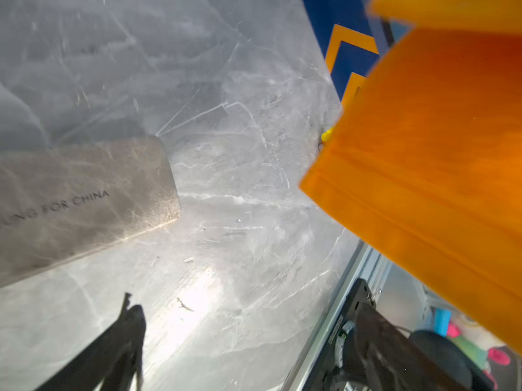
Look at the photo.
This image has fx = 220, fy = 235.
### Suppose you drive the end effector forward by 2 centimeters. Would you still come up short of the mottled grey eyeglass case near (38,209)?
Yes.

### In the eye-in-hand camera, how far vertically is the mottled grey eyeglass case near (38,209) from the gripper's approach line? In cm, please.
Around 2.4 centimeters up, I think.

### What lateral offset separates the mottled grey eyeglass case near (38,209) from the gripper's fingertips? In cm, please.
12.1 centimeters left, more or less.

